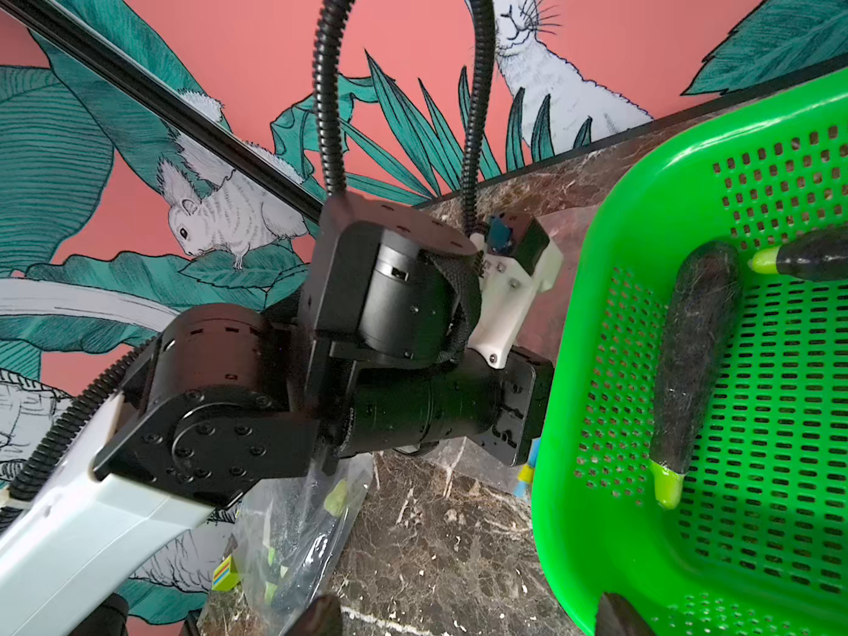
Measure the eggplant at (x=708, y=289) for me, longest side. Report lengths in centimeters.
15.4 centimetres
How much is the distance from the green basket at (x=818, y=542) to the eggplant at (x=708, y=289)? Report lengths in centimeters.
14.3 centimetres
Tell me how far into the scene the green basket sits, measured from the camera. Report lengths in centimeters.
21.6 centimetres
